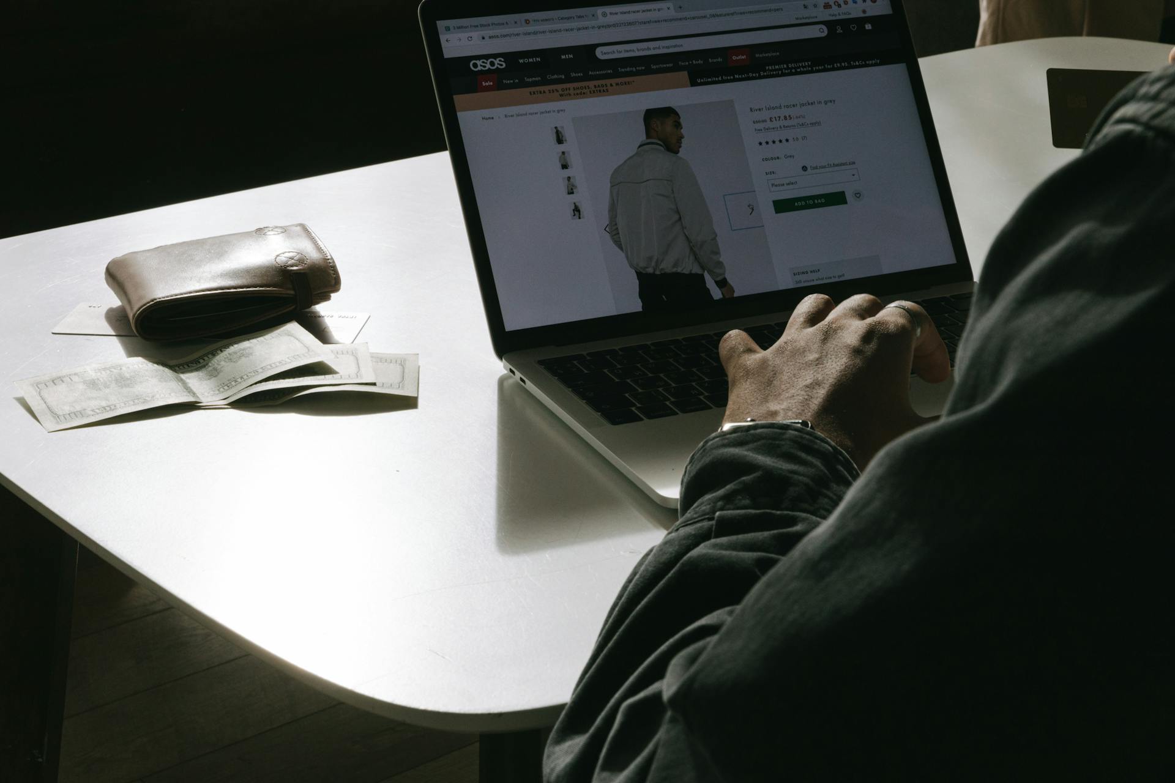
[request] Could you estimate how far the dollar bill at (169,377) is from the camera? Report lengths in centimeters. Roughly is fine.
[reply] 83
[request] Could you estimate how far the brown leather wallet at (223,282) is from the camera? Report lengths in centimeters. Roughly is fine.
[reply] 87
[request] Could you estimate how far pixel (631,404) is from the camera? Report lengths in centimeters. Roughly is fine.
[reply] 78
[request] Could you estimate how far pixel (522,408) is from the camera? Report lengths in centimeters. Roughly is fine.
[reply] 81
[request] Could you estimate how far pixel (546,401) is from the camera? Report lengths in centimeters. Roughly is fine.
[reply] 80
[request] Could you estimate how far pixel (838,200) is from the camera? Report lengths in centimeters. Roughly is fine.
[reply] 88
